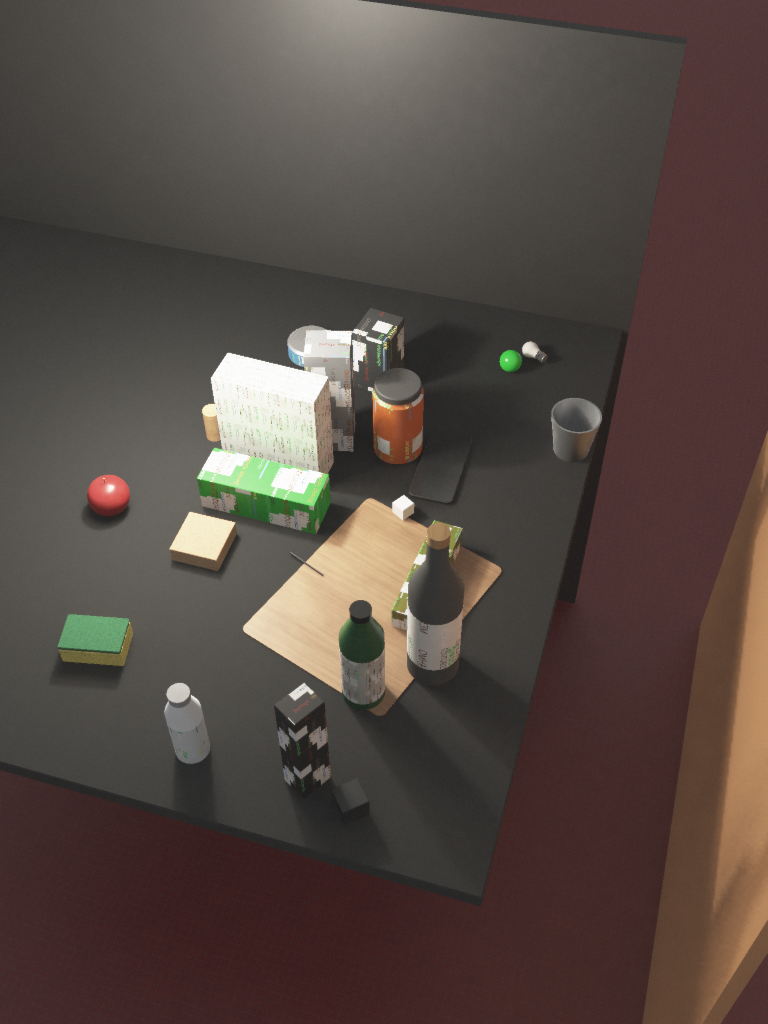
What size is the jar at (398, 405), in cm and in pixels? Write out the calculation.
Real span ~ 16.3 cm
Opposite edges: (398, 368), (398, 463)
Apparent span = 463 - 368 = 95 px
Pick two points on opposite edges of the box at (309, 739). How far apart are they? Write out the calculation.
Real span ~ 6.0 cm
Opposite edges: (280, 744), (327, 737)
Apparent span = sqrt((327 - 280)**2 + (744 - 737)**2) = 48 px
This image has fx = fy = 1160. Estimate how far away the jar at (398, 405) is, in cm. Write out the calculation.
Distance = focal length * real span / apparent span = 1160 * 16.3 / 95 = 199.0 cm
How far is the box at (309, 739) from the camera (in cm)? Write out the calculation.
Distance = focal length * real span / apparent span = 1160 * 6.0 / 48 = 145.0 cm
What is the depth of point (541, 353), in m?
2.12
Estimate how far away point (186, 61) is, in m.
2.04
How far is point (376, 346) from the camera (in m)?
2.00
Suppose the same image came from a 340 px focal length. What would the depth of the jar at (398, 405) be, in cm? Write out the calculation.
Distance = focal length * real span / apparent span = 340 * 16.3 / 95 = 58.3 cm
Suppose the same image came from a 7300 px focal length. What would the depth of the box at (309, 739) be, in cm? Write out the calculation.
Distance = focal length * real span / apparent span = 7300 * 6.0 / 48 = 912.5 cm
